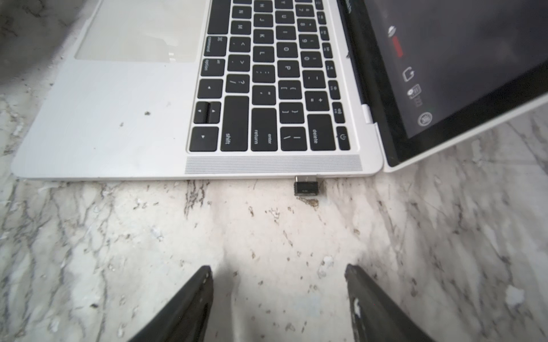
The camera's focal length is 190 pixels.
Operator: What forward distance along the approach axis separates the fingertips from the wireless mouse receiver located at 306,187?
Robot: 3.3cm
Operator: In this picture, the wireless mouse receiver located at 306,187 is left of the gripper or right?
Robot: right
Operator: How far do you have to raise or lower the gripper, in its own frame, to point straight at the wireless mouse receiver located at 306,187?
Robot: 2.9cm up
